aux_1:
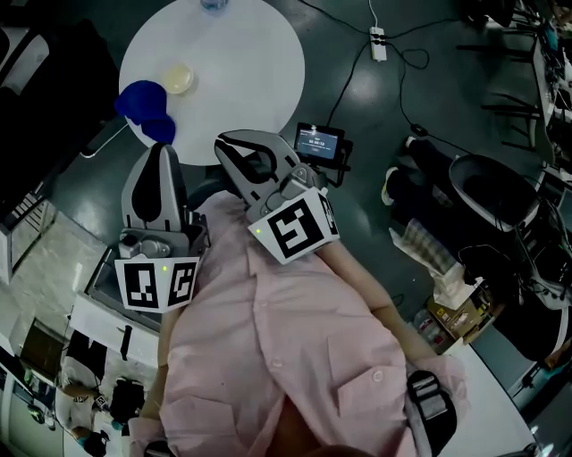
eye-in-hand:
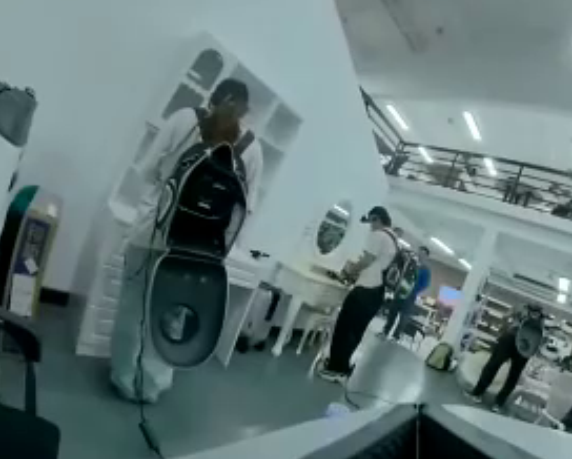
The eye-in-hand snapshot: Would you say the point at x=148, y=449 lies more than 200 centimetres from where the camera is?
No.
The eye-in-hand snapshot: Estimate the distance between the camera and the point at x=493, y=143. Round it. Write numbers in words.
Six hundred fifty centimetres.
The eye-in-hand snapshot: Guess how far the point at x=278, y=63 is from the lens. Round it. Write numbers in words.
Two hundred thirty-four centimetres.
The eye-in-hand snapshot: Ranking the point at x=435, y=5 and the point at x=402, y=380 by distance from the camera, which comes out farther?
The point at x=435, y=5.
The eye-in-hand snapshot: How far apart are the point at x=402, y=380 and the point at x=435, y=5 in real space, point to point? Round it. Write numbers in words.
Six hundred seven centimetres.
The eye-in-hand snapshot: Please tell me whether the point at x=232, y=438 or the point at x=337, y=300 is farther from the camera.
The point at x=337, y=300.
